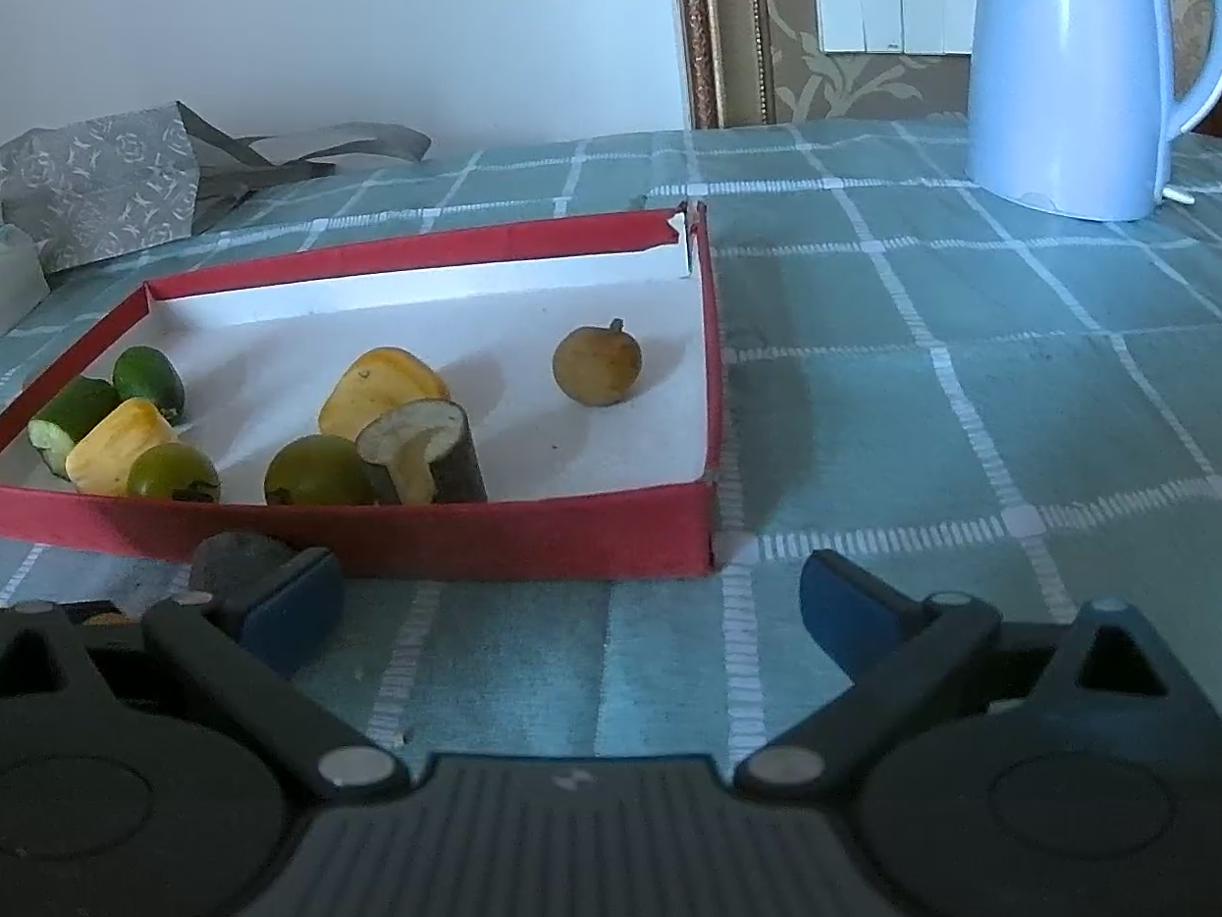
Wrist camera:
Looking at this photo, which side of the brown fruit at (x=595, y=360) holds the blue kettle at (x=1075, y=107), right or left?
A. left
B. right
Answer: B.
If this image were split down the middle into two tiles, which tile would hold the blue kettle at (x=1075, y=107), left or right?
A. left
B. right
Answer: B.
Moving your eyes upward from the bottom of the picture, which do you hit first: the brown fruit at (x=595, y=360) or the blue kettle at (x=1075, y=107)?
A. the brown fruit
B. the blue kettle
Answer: A.
